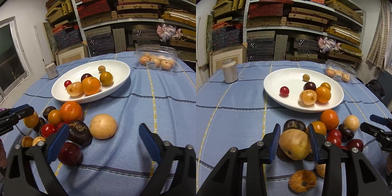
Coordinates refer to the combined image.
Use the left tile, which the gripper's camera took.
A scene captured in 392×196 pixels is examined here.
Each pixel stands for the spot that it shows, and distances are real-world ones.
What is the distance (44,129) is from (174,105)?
0.890 ft

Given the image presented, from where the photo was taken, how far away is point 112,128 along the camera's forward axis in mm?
140

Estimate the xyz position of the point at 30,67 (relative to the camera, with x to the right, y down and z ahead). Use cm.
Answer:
(-106.3, -47.8, 110.8)

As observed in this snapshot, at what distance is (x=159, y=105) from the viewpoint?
16.6 centimetres

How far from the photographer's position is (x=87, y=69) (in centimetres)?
37.9

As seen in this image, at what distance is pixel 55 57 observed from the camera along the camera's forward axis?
1460mm

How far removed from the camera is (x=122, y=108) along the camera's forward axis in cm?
19.2

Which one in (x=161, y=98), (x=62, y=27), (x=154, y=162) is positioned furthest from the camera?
(x=62, y=27)

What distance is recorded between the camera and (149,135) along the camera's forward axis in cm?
7.9

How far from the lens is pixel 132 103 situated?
7.43 inches

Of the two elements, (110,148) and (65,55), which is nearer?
(110,148)

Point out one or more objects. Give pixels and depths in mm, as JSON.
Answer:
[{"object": "pale round fruit", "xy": [103, 126], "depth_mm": 138}, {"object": "dark fruit", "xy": [80, 133], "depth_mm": 142}]

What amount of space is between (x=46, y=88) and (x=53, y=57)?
1398 millimetres

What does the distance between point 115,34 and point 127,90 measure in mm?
1191

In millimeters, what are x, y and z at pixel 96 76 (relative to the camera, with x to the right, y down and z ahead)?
(-6, -80, 331)

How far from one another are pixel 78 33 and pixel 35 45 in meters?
0.741

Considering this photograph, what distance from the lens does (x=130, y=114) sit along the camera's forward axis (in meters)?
0.170

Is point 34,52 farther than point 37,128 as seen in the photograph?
Yes
